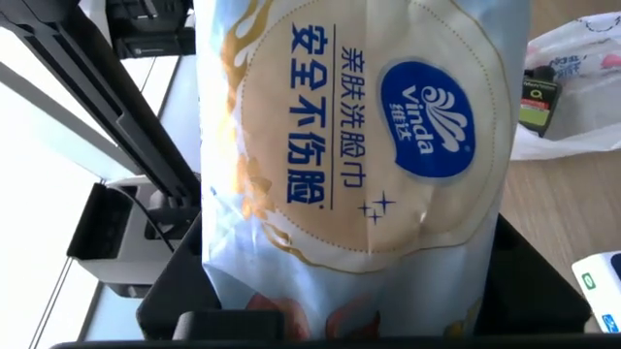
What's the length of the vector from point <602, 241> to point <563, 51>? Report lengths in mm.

approx 299 millimetres

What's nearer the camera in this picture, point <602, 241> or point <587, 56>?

Point <602, 241> is closest.

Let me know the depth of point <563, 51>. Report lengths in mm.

Approximately 488 millimetres.

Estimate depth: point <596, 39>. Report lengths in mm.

Approximately 456 millimetres.

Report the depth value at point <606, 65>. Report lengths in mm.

About 475 millimetres from the camera.

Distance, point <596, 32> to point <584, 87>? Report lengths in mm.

About 90 millimetres.

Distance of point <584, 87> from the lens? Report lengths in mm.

Roughly 502 millimetres from the viewpoint.

